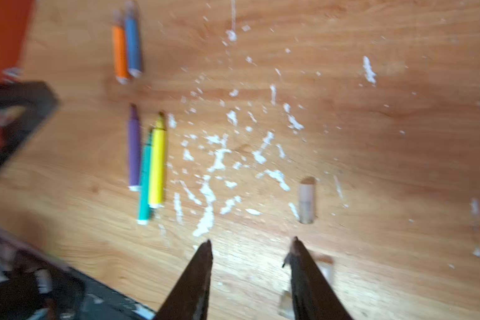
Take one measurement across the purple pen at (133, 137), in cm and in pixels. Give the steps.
Actual size ≈ 12.3 cm
Edges: (133, 104), (135, 190)
Size in the image = √((135 − 133)² + (190 − 104)²) = 86 px
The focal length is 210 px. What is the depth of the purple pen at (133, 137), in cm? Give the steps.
Depth = focal length × actual size / size in the image = 210 × 12.3 / 86 = 30.0 cm
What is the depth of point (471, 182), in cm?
17.6
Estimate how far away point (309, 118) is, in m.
0.233
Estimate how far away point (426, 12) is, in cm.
20.8
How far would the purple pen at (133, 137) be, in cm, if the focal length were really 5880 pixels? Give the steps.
Depth = focal length × actual size / size in the image = 5880 × 12.3 / 86 = 841.0 cm
